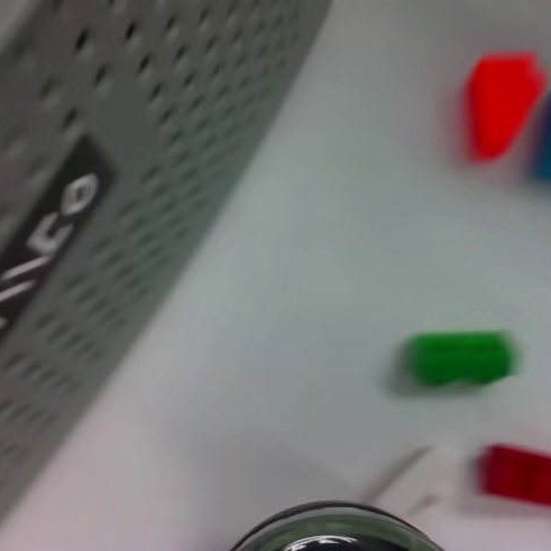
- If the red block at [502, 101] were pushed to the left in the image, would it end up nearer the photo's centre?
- Yes.
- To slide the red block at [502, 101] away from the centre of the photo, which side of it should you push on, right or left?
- Left.
